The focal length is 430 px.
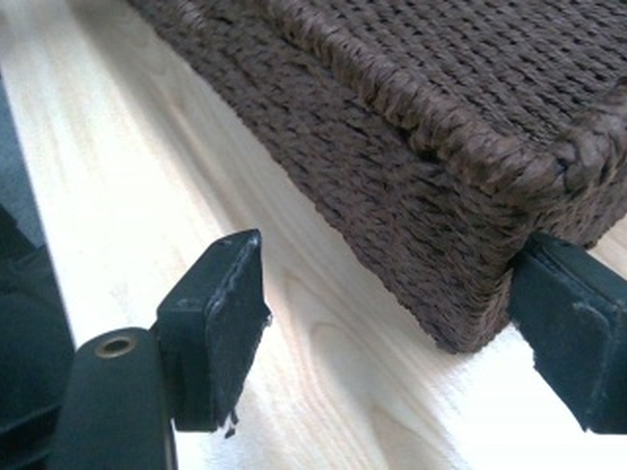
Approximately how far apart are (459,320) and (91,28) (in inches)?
13.65

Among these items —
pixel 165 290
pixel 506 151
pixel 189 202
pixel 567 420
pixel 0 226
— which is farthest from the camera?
pixel 0 226

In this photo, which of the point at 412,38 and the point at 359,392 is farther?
the point at 412,38

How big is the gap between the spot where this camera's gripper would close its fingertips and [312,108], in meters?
0.07

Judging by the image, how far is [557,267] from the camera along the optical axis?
0.263 feet

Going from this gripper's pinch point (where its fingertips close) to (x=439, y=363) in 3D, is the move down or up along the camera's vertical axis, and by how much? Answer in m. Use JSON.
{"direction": "down", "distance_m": 0.046}

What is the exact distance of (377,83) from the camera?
0.370 ft

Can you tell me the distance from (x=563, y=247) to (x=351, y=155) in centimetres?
8.2

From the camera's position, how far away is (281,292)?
0.20 metres

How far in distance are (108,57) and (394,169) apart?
0.27 m

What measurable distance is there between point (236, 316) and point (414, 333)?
114 mm

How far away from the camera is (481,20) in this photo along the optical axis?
10.36 inches

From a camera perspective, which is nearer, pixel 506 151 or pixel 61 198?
pixel 506 151

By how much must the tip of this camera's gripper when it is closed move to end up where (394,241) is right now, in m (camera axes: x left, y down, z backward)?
(-0.012, -0.004, -0.046)

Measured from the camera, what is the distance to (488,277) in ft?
0.32

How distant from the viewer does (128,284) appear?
0.22 m

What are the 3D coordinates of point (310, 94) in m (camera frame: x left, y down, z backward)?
(0.001, -0.050, -0.153)

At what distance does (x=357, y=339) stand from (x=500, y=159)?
11.2cm

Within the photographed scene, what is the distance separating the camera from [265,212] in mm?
223

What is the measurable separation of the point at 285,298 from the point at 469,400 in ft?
0.29

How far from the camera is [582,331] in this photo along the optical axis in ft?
0.23

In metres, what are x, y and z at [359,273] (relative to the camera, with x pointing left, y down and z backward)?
(-0.022, 0.018, -0.196)

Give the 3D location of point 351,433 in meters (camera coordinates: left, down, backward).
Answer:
(-0.015, 0.077, -0.164)

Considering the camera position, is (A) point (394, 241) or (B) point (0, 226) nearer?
(A) point (394, 241)

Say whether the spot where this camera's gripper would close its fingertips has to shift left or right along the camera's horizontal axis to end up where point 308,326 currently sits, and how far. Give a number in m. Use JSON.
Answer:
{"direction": "left", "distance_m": 0.020}

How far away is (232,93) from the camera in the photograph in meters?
0.23

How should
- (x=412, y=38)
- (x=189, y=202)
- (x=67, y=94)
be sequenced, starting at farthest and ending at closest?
(x=67, y=94) > (x=412, y=38) > (x=189, y=202)
